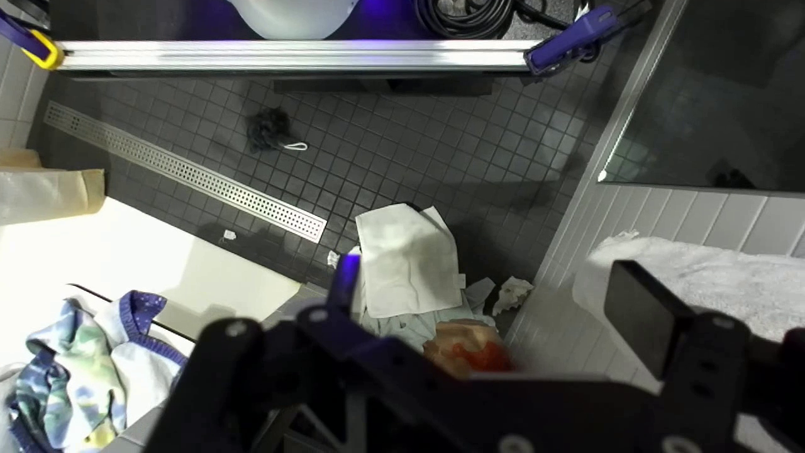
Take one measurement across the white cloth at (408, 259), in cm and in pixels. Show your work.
True size ~ 30.5 cm
Opposite edges: (402, 204), (414, 313)
Size in the image = sqrt((414 - 402)**2 + (313 - 204)**2) = 110 px
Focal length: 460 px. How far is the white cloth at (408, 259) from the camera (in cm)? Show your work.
Distance from the camera = focal length * true size / size in the image = 460 * 30.5 / 110 = 127.5 cm
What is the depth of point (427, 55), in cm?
47.1
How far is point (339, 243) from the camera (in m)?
1.357
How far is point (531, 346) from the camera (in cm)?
112.1
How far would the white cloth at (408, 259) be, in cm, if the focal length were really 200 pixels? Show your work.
Distance from the camera = focal length * true size / size in the image = 200 * 30.5 / 110 = 55.5 cm
